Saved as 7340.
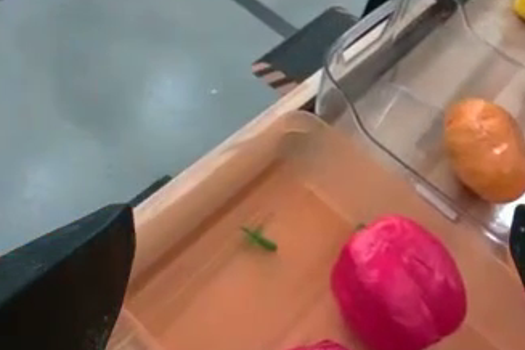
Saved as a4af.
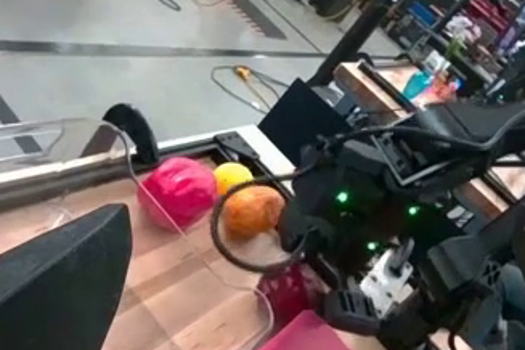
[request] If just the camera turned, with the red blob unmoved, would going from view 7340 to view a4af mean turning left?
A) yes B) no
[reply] B
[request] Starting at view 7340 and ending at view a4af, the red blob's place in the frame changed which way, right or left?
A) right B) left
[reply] B
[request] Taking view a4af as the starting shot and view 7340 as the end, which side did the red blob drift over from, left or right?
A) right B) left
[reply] B
